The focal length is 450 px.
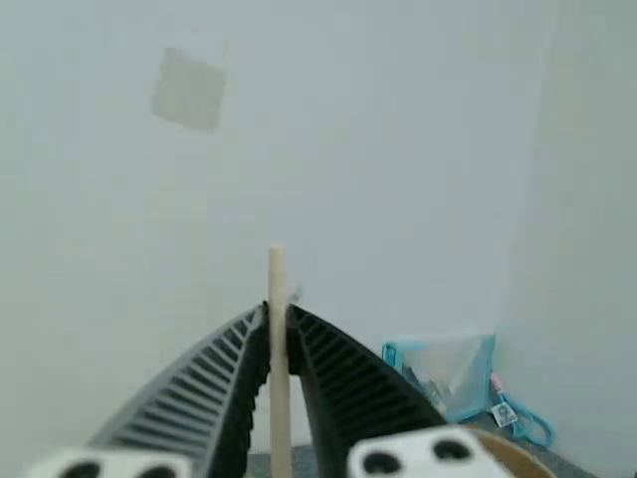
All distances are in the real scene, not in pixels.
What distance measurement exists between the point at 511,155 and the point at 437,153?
0.124 metres

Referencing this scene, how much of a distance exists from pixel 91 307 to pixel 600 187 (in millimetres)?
515

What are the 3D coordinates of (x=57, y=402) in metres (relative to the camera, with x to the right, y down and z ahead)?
(-0.196, 0.130, 0.352)

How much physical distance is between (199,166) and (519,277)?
408 mm

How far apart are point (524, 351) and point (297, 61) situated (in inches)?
16.44

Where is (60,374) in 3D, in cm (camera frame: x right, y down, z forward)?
(-19.3, 10.8, 35.2)

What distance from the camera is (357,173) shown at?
17.64 inches

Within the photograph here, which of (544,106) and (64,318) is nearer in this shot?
(64,318)

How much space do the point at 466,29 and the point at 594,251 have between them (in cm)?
27.3

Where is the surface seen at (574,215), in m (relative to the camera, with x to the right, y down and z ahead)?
(0.297, -0.022, 0.511)

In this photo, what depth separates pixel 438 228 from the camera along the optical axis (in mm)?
527

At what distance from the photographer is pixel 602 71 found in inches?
19.67

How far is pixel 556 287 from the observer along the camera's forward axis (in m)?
0.517

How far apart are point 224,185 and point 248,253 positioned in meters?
0.067

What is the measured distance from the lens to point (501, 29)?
0.499 meters

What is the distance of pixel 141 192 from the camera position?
13.63 inches

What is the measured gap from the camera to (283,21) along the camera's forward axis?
0.372 m

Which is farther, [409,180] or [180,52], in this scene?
[409,180]

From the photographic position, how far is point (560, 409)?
1.632ft

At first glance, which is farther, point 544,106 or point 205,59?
point 544,106

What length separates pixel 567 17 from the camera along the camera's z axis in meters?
0.537
